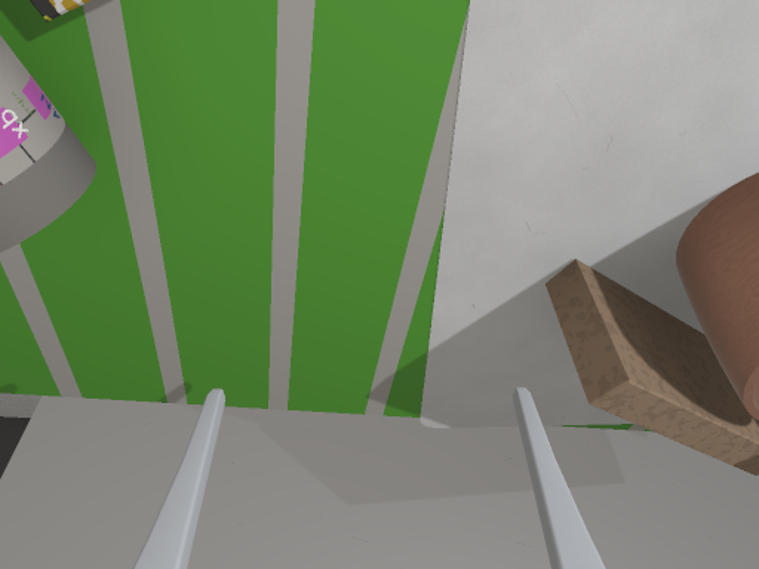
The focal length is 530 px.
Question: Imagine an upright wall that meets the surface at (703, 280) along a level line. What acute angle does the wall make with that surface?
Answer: About 5°.

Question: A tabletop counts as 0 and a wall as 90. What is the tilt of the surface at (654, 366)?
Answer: About 90°.

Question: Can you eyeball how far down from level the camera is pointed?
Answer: About 46°.

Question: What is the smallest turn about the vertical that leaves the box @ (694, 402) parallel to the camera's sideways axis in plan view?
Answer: About 34°.

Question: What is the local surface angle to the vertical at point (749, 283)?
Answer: About 3°.

